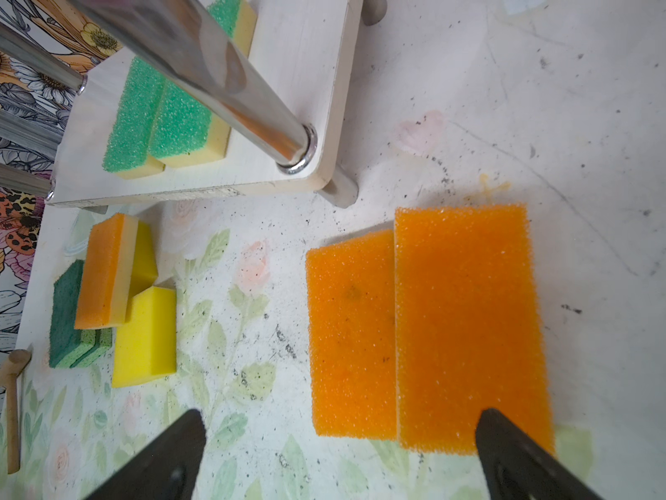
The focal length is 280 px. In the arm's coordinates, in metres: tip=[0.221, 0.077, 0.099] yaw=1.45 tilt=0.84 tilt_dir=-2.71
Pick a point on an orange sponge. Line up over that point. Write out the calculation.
Orange sponge: pixel (349, 269)
Going straight down, the gripper lands at: (394, 393)
Offset right in the image ≈ -0.034 m
Offset up in the image ≈ 0.066 m
Image right, in the arm's axes = (cos(yaw), sin(yaw)) = (cos(1.45), sin(1.45)) = (0.121, 0.993)
Image up, in the arm's axes = (-sin(yaw), cos(yaw)) = (-0.993, 0.121)
Move = offset right · image right + offset up · image up = -0.034 · (0.121, 0.993) + 0.066 · (-0.993, 0.121) = (-0.070, -0.026) m
Target = tip + move = (0.221, 0.077) + (-0.070, -0.026) = (0.151, 0.051) m
Length of the move = √((-0.070)² + (-0.026)²) = 0.075 m
Lined up before the move (within 0.02 m)? 0.075 ≥ 0.02, so no
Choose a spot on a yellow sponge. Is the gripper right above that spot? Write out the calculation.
Yellow sponge: pixel (144, 361)
Going straight down, the gripper lands at: (394, 393)
Offset right in the image ≈ -0.262 m
Offset up in the image ≈ 0.002 m
Image right, in the arm's axes = (cos(yaw), sin(yaw)) = (cos(1.45), sin(1.45)) = (0.121, 0.993)
Image up, in the arm's axes = (-sin(yaw), cos(yaw)) = (-0.993, 0.121)
Move = offset right · image right + offset up · image up = -0.262 · (0.121, 0.993) + 0.002 · (-0.993, 0.121) = (-0.034, -0.260) m
Target = tip + move = (0.221, 0.077) + (-0.034, -0.260) = (0.187, -0.183) m
Length of the move = √((-0.034)² + (-0.260)²) = 0.262 m
Lined up (within 0.02 m)? 0.262 ≥ 0.02, so no
